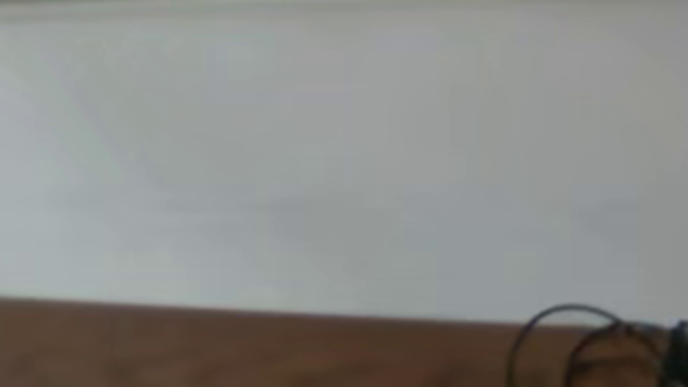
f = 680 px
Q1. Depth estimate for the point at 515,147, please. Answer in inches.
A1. 25.4 inches

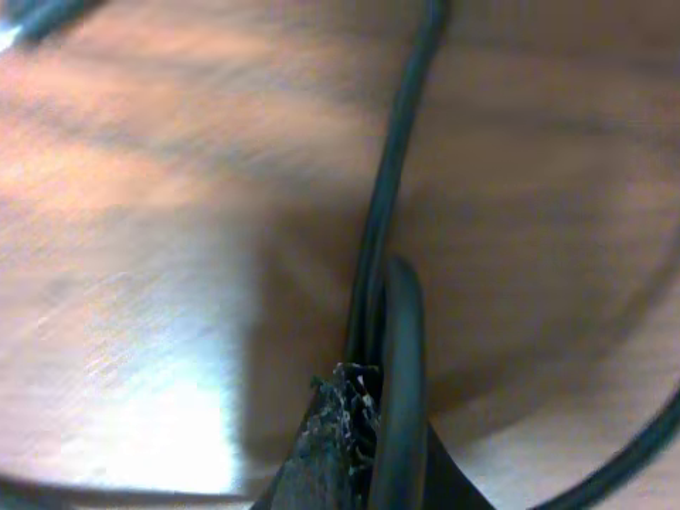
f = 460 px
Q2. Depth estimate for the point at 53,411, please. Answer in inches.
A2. 4.1 inches

